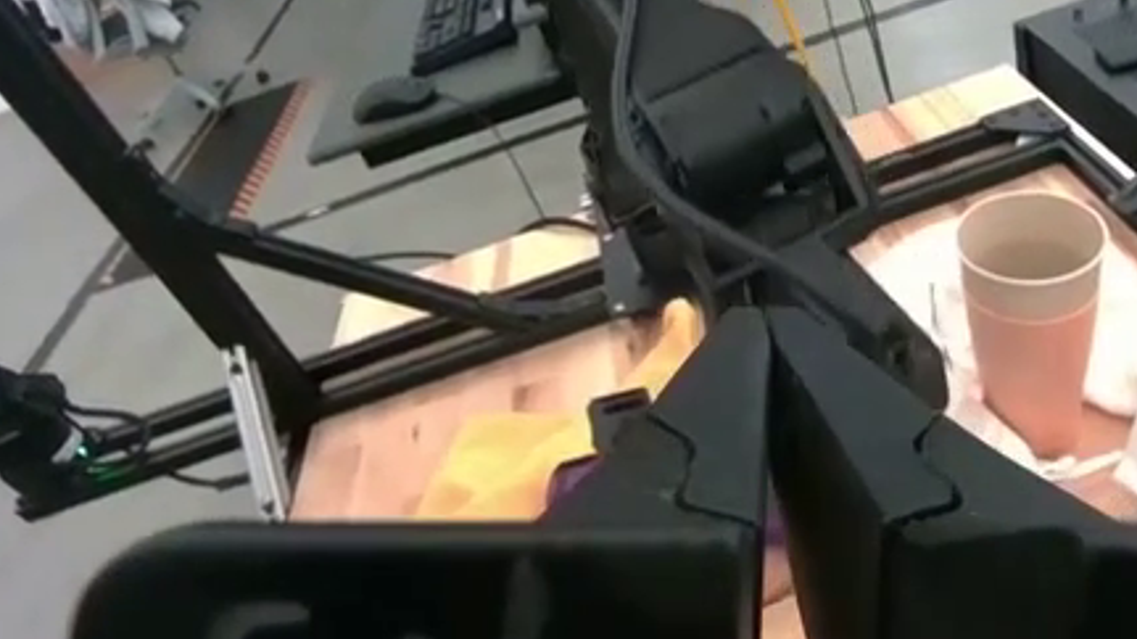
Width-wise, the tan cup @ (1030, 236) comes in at 6.7 centimetres.
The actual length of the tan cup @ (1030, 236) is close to 15.8 centimetres.
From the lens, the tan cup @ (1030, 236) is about 51.7 centimetres away.
